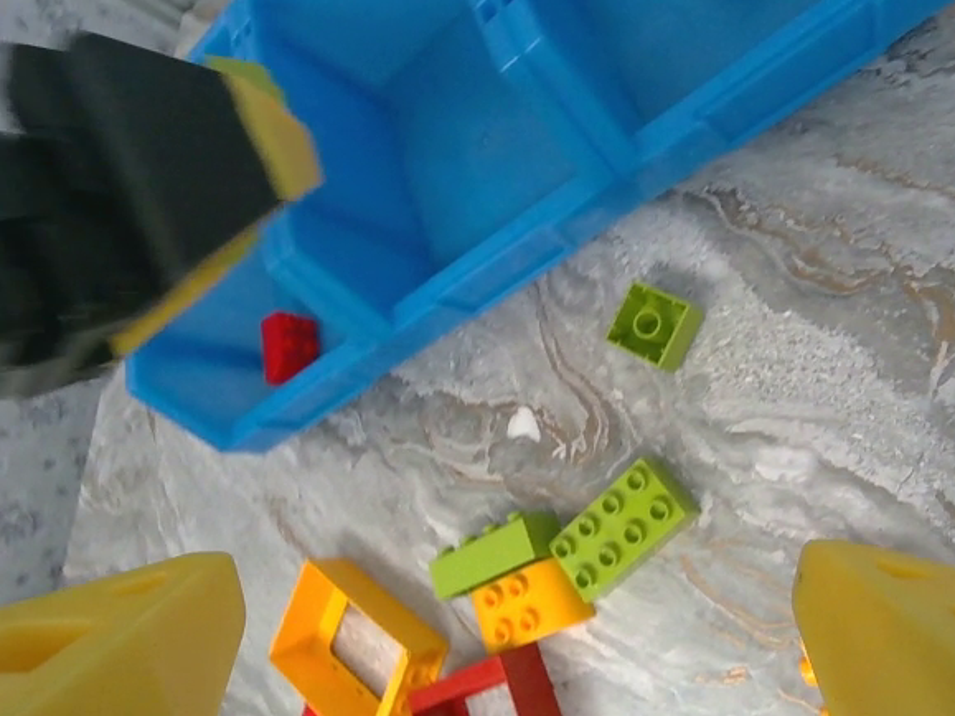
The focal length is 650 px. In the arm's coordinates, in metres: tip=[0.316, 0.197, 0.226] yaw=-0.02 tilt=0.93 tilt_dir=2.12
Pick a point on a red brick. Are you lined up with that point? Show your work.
Red brick: pixel (287, 347)
Going straight down, the gripper lands at: (823, 544)
Offset right in the picture: about -0.305 m
Offset up in the picture: about 0.129 m
Picture right, in the arm's axes = (cos(yaw), sin(yaw)) = (cos(-0.02), sin(-0.02)) = (1.000, -0.020)
Picture up, in the arm's axes = (-sin(yaw), cos(yaw)) = (0.020, 1.000)
Move = offset right * picture right + offset up * picture up = -0.305 * (1.000, -0.020) + 0.129 * (0.020, 1.000) = (-0.302, 0.135) m
Target = tip + move = (0.316, 0.197) + (-0.302, 0.135) = (0.014, 0.332) m
Distance to move = sqrt((-0.302)^2 + 0.135^2) = 0.331 m
Lined up (within 0.02 m)? 0.331 >= 0.02, so no
